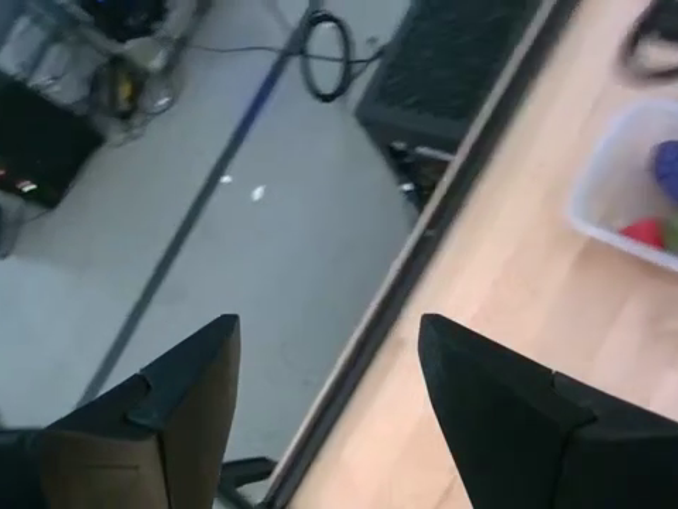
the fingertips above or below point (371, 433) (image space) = above
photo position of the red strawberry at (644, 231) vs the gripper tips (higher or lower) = higher
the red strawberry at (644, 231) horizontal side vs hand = right
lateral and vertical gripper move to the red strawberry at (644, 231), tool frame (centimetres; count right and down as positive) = [26.9, 4.6]
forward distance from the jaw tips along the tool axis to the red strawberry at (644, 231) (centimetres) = 24.9
